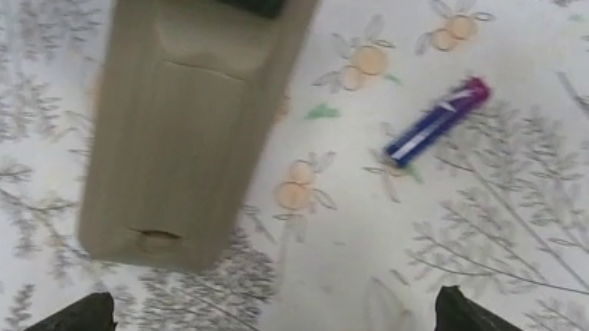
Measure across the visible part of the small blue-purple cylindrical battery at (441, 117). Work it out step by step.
Real size ≈ 4.3 cm
Edges: (391, 159), (483, 83)
Apparent size = √((483 − 391)² + (159 − 83)²) = 119 px
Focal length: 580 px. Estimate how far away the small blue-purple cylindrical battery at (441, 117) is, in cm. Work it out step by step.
Distance from the camera = focal length × real size ÷ apparent size = 580 × 4.3 ÷ 119 = 21.0 cm
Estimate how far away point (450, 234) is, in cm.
21.8
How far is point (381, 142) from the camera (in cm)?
22.4
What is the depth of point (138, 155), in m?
0.157
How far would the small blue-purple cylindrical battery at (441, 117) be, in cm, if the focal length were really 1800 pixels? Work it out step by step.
Distance from the camera = focal length × real size ÷ apparent size = 1800 × 4.3 ÷ 119 = 65.0 cm
